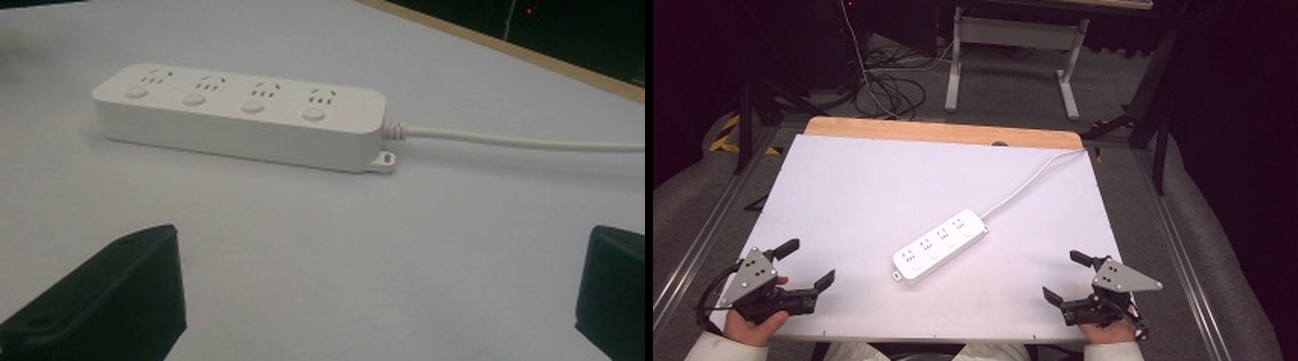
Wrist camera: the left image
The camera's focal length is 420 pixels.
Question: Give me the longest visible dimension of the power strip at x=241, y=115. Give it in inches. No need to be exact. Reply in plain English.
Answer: End to end, the power strip at x=241, y=115 spans about 8 in.

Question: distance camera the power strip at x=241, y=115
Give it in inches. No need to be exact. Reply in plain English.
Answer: The camera sees the power strip at x=241, y=115 at a depth of 11 in.

